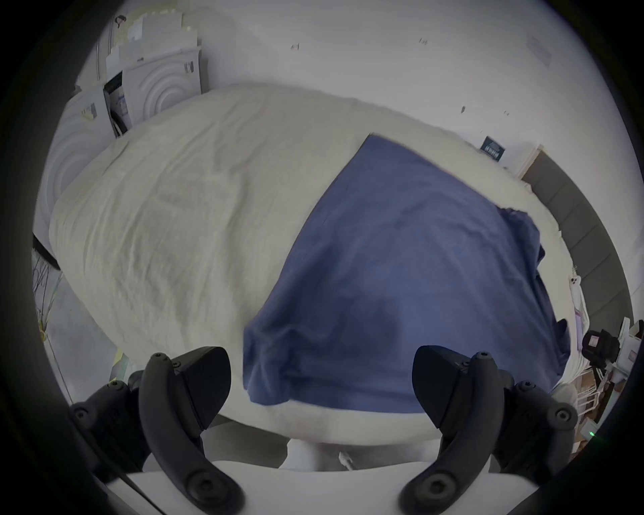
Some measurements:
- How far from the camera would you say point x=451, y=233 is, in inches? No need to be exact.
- 10 inches.
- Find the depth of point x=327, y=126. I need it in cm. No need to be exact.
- 39 centimeters.
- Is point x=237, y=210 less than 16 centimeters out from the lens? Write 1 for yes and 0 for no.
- 0
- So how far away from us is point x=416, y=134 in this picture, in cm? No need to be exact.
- 50 centimeters.
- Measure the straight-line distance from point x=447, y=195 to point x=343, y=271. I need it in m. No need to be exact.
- 0.29 meters.
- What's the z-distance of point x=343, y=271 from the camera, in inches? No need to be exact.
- 8 inches.
